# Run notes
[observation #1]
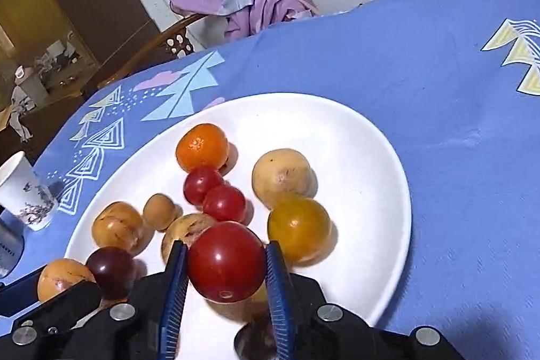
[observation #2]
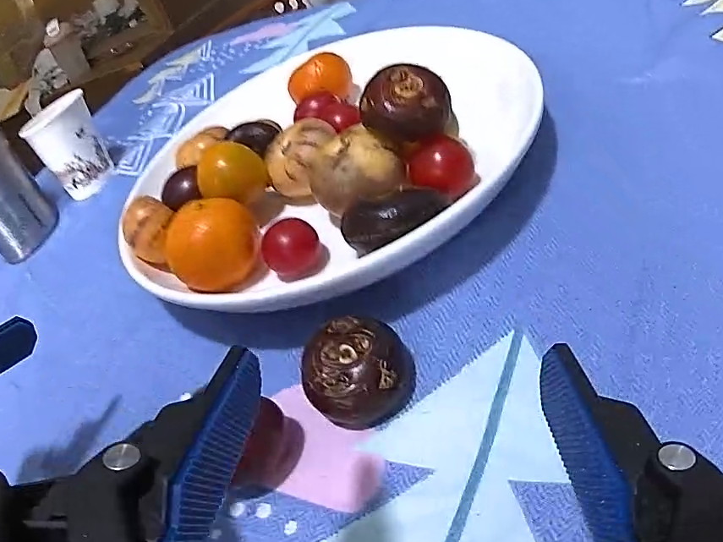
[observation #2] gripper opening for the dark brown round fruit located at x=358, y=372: 41 mm
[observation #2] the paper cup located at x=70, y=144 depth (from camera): 387 mm
